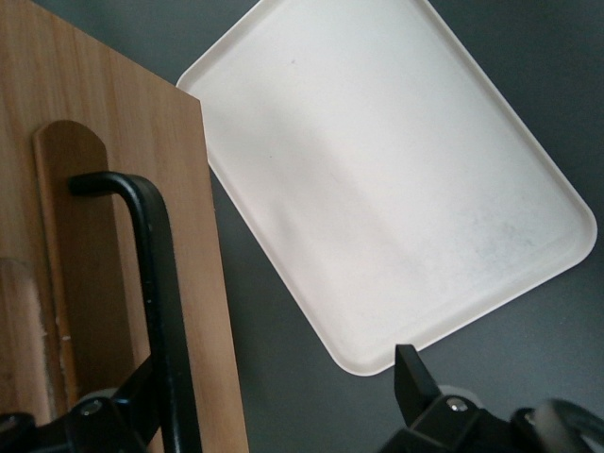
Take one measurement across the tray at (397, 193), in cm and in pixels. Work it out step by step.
True span ≈ 27.0 cm
Edge pixels: (255, 235), (493, 84)
Apparent span = sqrt((493 - 255)^2 + (235 - 84)^2) = 282 px
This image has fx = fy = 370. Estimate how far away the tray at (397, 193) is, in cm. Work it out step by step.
Depth = focal length * true span / apparent span = 370 * 27.0 / 282 = 35.4 cm
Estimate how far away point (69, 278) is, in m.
0.129
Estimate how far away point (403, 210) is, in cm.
35.3
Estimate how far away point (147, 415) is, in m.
0.113
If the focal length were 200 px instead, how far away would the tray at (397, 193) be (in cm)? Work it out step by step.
Depth = focal length * true span / apparent span = 200 * 27.0 / 282 = 19.1 cm
